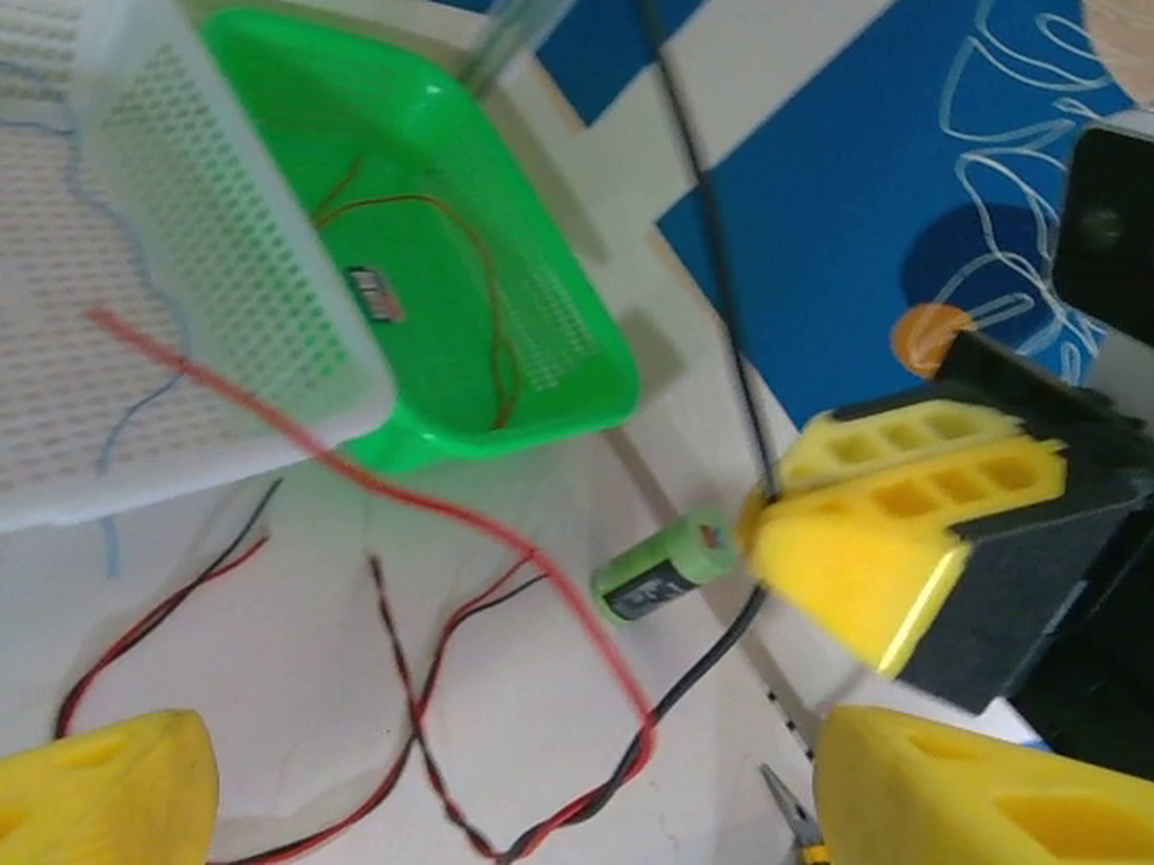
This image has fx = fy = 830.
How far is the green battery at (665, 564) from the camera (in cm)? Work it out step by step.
True size ≈ 4.6 cm
Endpoints: (649, 538), (684, 594)
Apparent size = sqrt((684 - 649)^2 + (594 - 538)^2) = 66 px
Depth = focal length * true size / apparent size = 830 * 4.6 / 66 = 57.8 cm
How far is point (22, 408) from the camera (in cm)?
43.6
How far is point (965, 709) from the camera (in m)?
0.179
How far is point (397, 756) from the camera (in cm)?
47.3
